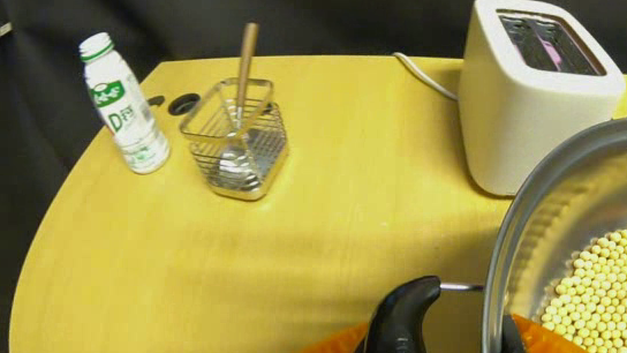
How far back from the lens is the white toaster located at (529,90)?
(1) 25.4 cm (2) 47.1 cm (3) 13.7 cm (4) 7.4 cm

(1) 25.4 cm

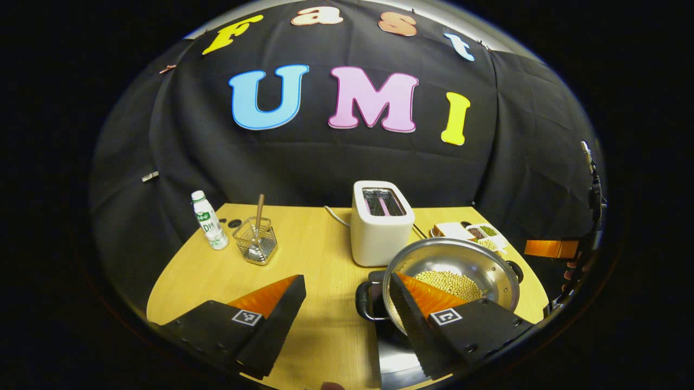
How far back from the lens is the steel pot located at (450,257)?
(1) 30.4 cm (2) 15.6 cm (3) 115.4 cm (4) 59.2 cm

(1) 30.4 cm

